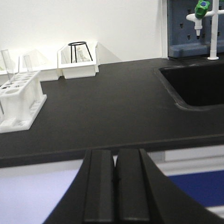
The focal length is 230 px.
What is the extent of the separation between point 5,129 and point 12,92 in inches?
3.74

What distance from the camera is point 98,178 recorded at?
95 millimetres

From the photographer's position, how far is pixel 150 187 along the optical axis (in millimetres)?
87

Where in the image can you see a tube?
[8,63]

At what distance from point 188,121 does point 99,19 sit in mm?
760

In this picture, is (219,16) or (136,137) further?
(219,16)

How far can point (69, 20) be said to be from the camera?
109.0cm

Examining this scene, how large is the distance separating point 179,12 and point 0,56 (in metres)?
0.852

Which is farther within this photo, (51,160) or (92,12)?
(92,12)

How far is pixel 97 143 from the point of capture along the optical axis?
1.618ft

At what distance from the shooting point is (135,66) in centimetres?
105.1

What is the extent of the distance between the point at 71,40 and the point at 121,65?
281mm

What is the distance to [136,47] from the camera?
1145mm

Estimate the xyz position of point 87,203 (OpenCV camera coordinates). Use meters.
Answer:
(-0.008, 0.031, 0.080)

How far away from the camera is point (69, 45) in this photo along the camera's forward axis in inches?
38.75

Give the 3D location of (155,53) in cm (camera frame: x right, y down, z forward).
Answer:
(22.0, -29.8, 115.7)

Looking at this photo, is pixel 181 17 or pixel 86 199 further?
pixel 181 17

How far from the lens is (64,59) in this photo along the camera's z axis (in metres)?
0.999
